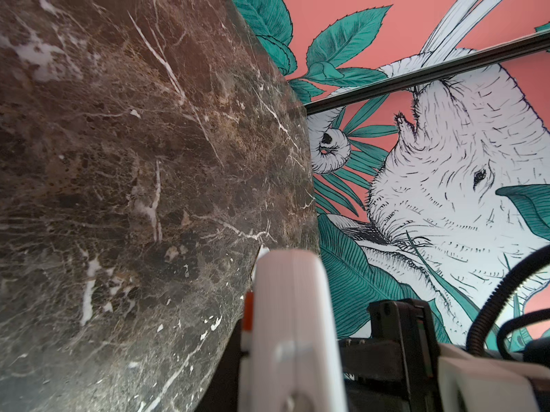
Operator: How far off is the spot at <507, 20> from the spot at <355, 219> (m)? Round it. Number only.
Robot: 0.61
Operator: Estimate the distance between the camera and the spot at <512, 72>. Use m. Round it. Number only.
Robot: 0.65
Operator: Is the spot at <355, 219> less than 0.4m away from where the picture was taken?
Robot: No
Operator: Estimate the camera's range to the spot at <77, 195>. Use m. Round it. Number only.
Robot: 0.15
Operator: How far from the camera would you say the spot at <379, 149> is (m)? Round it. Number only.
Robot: 0.78
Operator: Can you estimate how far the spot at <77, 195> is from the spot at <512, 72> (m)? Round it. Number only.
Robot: 1.01
